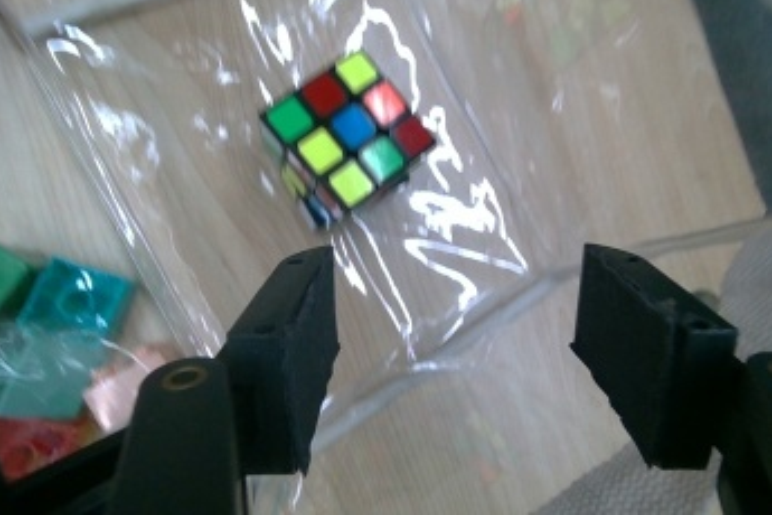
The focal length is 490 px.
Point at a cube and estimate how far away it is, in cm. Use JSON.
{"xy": [343, 135], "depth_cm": 20.7}
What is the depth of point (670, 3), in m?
0.344
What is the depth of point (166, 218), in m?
0.237
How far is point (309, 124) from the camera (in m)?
0.204
